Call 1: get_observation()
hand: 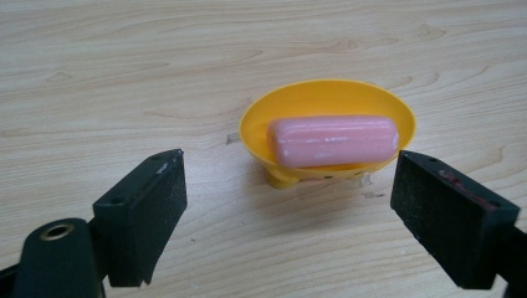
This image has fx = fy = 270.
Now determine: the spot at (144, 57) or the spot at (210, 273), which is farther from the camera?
the spot at (144, 57)

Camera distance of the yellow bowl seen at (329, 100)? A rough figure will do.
215 millimeters

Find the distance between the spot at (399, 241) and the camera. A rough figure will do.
209 millimeters

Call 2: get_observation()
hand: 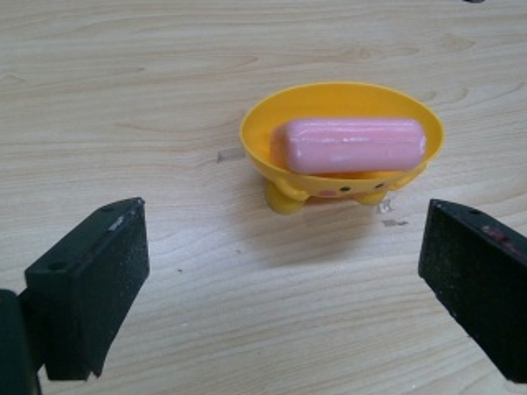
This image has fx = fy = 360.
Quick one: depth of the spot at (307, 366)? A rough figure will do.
199 millimeters

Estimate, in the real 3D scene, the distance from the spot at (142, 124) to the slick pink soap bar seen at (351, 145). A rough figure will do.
162 millimeters

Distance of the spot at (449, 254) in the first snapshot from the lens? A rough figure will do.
74 millimeters

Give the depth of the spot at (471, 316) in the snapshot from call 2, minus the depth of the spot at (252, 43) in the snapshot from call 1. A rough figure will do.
-217 millimeters

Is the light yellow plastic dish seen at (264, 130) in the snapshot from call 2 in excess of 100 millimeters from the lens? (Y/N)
Y

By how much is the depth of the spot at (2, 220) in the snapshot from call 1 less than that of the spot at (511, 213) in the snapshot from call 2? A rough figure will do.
73 millimeters

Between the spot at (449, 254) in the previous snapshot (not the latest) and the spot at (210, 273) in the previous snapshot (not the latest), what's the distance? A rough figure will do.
158 millimeters

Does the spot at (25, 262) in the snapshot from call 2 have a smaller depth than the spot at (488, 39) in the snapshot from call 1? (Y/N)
Y

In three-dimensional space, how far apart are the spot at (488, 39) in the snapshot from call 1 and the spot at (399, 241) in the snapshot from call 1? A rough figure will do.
296 millimeters

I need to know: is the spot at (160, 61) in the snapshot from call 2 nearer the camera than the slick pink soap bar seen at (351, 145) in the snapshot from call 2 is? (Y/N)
N

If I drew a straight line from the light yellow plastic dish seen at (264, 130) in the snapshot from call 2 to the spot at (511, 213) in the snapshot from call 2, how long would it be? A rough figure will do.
196 millimeters

